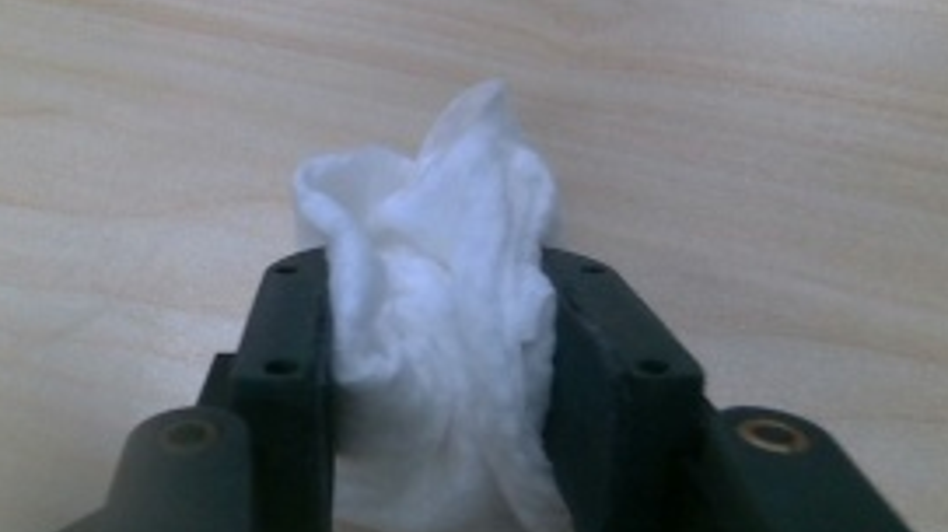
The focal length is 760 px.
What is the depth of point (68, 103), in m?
0.153
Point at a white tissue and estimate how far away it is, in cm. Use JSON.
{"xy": [432, 225], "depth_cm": 9.8}
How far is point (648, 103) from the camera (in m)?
0.136
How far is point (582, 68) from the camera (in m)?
0.141
